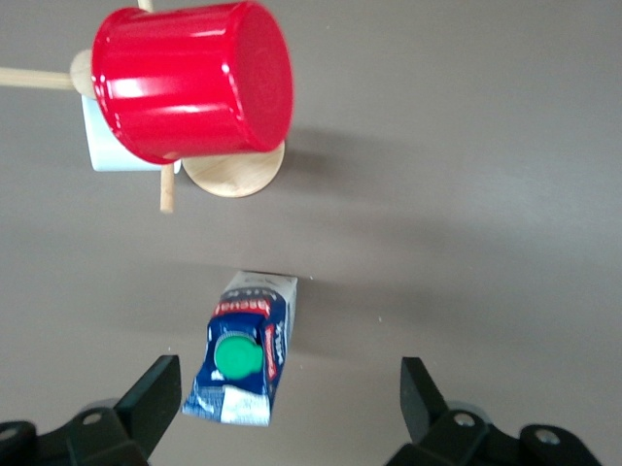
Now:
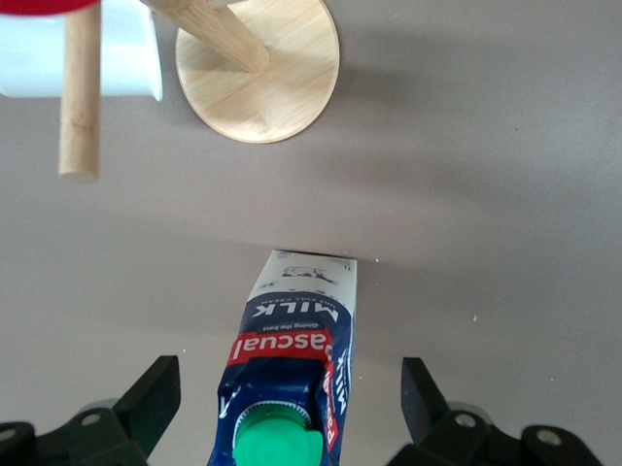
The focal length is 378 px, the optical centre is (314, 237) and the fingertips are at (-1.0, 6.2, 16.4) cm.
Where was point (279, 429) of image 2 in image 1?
[239, 344]
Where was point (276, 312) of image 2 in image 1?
[240, 295]
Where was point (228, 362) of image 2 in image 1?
[212, 316]
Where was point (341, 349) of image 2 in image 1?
[278, 319]
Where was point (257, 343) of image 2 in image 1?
[228, 306]
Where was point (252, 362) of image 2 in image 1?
[225, 315]
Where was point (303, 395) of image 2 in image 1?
[253, 330]
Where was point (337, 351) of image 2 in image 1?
[275, 318]
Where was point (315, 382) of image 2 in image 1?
[259, 323]
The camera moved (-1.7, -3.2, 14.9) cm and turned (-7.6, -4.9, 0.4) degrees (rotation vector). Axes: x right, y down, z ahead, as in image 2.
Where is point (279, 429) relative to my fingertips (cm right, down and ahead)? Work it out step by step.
In image 1: (239, 344)
Lens distortion: small
Corrected for the turn = (239, 344) rotated by (7.6, 4.9, -0.4) degrees = (274, 291)
Disparity in y = 291 - 429 = -138 px
Pixels from centre = 291 - 237 = 54 px
Depth = (focal length * move down - pixels from centre * move ahead) / disparity = (378 * (-3.2) - 54 * 14.9) / (-138) = (-1209.6 - 804.6) / (-138) = -2014.2 / (-138) = 14.6 cm
Right of the camera = (x - centre x) * depth / focal length = (279 - 314) * 14.6 / 378 = -1.4 cm
Down from the camera = (y - centre y) * depth / focal length = (429 - 237) * 14.6 / 378 = 7.4 cm
Offset = (right, down, depth) - fingertips = (-1.4, 7.4, 14.6) - (-1.0, 6.2, 16.4) = (-0.4, 1.2, -1.8) cm
Between the fingers? maybe
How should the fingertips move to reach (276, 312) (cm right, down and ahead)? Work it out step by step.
In image 1: (240, 295)
Lens distortion: small
Corrected for the turn = (240, 295) rotated by (7.6, 4.9, -0.4) degrees = (274, 244)
Disparity in y = 244 - 312 = -68 px
Pixels from centre = 244 - 237 = 7 px
Depth = (focal length * move down - pixels from centre * move ahead) / disparity = (378 * (-3.2) - 7 * 14.9) / (-68) = (-1209.6 - 104.3) / (-68) = -1313.9 / (-68) = 19.3 cm
Right of the camera = (x - centre x) * depth / focal length = (276 - 314) * 19.3 / 378 = -1.9 cm
Down from the camera = (y - centre y) * depth / focal length = (312 - 237) * 19.3 / 378 = 3.8 cm
Offset = (right, down, depth) - fingertips = (-1.9, 3.8, 19.3) - (-1.0, 6.2, 16.4) = (-0.9, -2.4, 2.9) cm
Between the fingers? no
